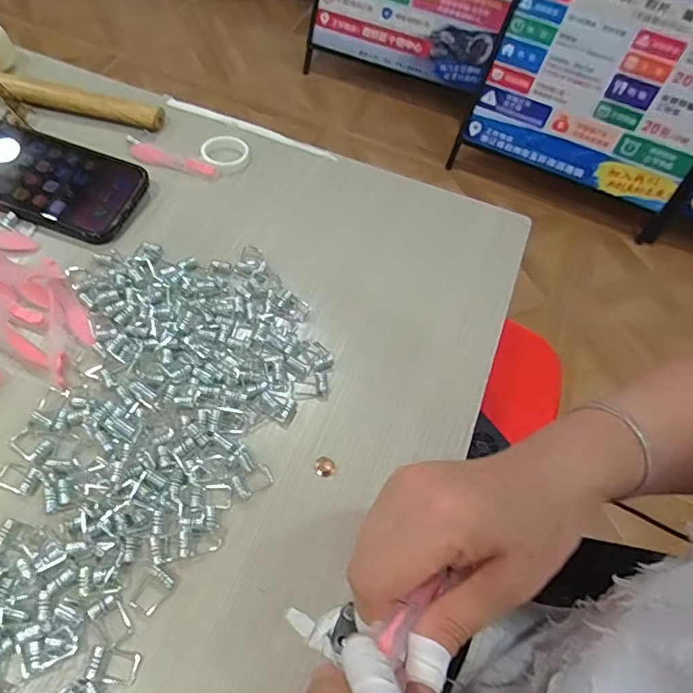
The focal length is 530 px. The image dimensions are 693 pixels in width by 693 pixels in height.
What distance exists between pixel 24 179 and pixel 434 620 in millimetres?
404

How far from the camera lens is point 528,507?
0.735ft

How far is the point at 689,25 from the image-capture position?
1.389m

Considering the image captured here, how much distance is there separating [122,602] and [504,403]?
1.839 ft

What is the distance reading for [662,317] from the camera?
4.811ft

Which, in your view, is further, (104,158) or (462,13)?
(462,13)

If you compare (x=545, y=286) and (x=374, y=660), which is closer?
(x=374, y=660)

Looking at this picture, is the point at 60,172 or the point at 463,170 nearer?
the point at 60,172

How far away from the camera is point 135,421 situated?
0.300 meters

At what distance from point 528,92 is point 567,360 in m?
0.757

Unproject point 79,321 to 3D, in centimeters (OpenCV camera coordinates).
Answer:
(-17.4, -1.6, 33.4)

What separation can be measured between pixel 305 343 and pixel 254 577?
0.146m

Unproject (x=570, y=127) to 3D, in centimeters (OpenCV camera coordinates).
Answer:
(61.4, -60.5, 155.9)

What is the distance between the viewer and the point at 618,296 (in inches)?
58.94

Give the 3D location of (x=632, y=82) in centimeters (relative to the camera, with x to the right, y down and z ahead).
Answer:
(72.9, -67.6, 146.0)

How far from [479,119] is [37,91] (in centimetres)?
141.9

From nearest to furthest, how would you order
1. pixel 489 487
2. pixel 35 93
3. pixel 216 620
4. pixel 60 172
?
pixel 489 487 → pixel 216 620 → pixel 60 172 → pixel 35 93

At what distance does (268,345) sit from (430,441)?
0.118 meters

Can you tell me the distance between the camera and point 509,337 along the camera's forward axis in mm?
741

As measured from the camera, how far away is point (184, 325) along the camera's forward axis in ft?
1.113

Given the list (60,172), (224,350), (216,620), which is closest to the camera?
(216,620)

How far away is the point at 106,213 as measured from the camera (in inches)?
15.03

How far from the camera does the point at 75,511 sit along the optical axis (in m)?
0.269
